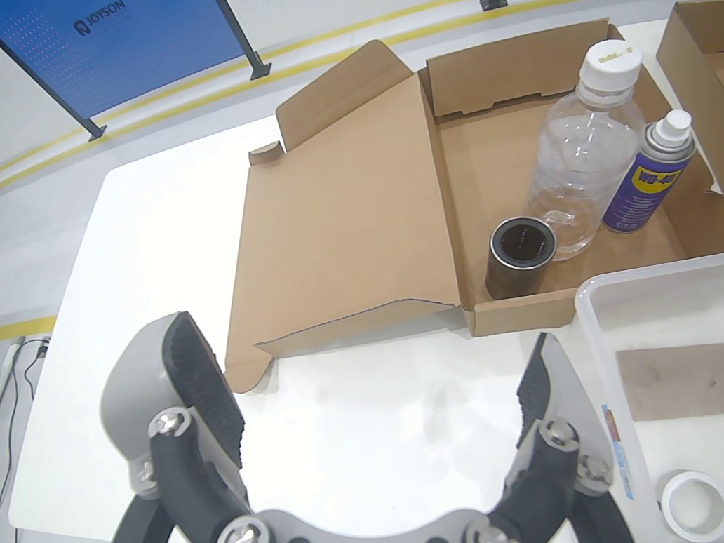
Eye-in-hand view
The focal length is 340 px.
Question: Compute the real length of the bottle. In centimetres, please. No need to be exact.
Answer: 13

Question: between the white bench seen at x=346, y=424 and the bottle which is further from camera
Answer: white bench

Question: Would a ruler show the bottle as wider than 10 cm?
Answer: no

